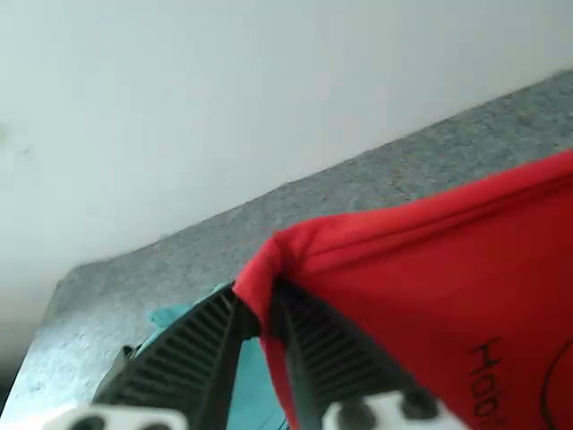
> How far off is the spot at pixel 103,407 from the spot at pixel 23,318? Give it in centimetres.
75.4
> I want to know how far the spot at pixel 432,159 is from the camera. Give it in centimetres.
43.9
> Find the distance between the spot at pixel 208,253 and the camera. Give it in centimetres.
50.3
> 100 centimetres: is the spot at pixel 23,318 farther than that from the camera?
Nope
